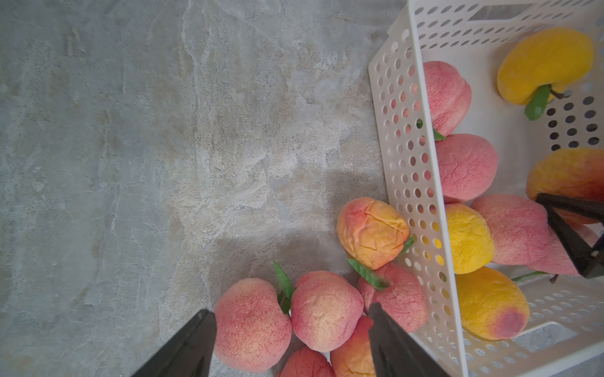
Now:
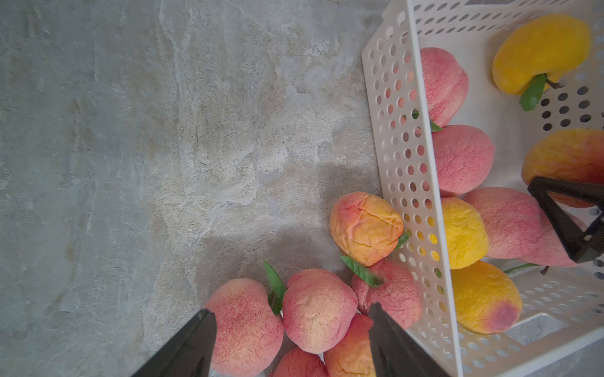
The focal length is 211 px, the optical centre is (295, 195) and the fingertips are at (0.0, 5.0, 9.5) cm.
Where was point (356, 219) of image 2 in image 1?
[362, 223]
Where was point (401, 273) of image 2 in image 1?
[406, 277]
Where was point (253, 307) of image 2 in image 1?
[264, 305]
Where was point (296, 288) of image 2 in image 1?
[304, 288]
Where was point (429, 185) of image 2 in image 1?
[433, 191]
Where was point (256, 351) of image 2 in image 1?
[266, 346]
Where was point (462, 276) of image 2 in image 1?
[468, 282]
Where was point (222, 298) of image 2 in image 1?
[234, 296]
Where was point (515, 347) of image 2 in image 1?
[523, 354]
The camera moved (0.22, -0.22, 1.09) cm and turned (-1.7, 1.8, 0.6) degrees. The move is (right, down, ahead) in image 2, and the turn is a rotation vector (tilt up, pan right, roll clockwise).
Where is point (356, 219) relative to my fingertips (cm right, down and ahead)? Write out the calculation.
Match in image 1: (362, 223)
Lens distortion: small
With the camera's turn undone = (362, 223) rotated by (1.7, -1.8, -0.6) degrees = (355, 216)
Disparity in y = 216 − 219 = -3 px, too small to triangulate
Depth ≈ 19.2 cm
Right of the camera ≈ 5.6 cm
Down from the camera ≈ 2.0 cm
Offset = (right, down, depth) − fingertips = (5.6, 2.0, 19.2) − (0.0, 5.0, 9.5) = (5.6, -3.0, 9.7) cm
Between the fingers? no
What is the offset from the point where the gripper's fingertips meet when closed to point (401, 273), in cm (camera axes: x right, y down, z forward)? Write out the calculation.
Match in image 1: (406, 277)
Lens distortion: small
With the camera's turn undone = (406, 277) rotated by (1.7, -1.8, -0.6) degrees = (397, 268)
Disparity in y = 268 − 273 = -5 px, too small to triangulate
Depth ≈ 20.3 cm
Right of the camera ≈ 10.2 cm
Down from the camera ≈ 7.1 cm
Offset = (right, down, depth) − fingertips = (10.2, 7.1, 20.3) − (0.0, 5.0, 9.5) = (10.2, 2.1, 10.8) cm
Between the fingers? no
